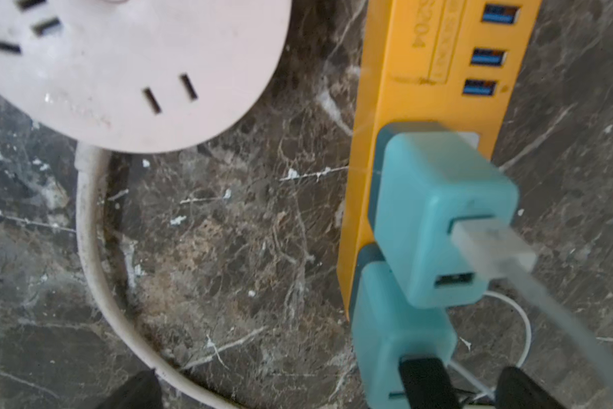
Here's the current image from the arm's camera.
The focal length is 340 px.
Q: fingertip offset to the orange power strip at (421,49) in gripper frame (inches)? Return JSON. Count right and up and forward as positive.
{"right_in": 1, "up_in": 3, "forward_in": 2}
